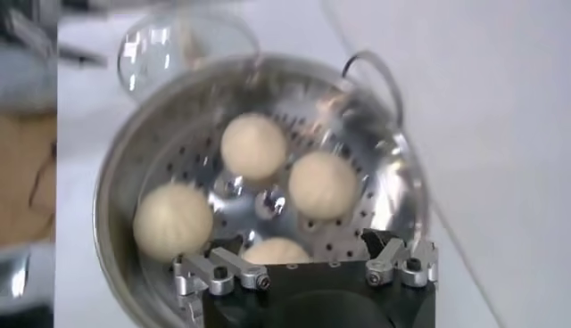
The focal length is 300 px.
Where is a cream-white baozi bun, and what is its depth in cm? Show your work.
Pixel: (173, 222)
Edge pixels: (134, 234), (210, 208)
Span in pixels = √((210 - 134)² + (234 - 208)²) = 80 px
Physical span ≈ 7.5 cm
Distance = focal length × physical span / span in pixels = 300 × 7.5 / 80 = 28.1 cm
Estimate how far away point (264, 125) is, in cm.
33.2
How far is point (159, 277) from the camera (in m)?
0.283
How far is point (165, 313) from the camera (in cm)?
25.6
